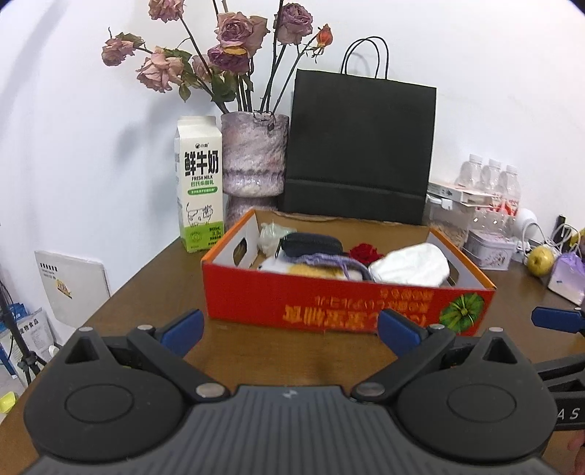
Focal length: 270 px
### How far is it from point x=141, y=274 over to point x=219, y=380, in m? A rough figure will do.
0.24

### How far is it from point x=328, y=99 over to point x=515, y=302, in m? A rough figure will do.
0.48

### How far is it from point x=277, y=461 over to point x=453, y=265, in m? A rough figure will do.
0.39

